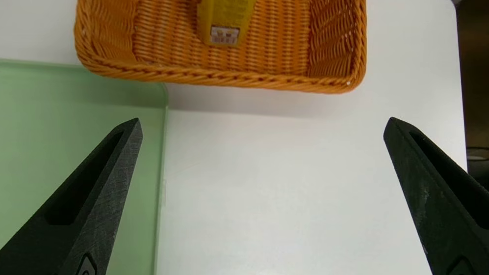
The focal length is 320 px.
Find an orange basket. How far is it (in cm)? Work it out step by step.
Location: (222, 73)
Endpoints: (74, 28), (366, 28)
Size in pixels = 366 − 74 = 292 px
Actual size ≈ 29.8 cm
Distance from the camera = focal length × actual size / size in pixels = 320 × 29.8 / 292 = 32.7 cm
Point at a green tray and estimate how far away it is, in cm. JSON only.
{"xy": [16, 159], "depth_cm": 35.9}
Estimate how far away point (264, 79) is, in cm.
32.2
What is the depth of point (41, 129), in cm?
36.7
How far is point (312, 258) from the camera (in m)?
0.383
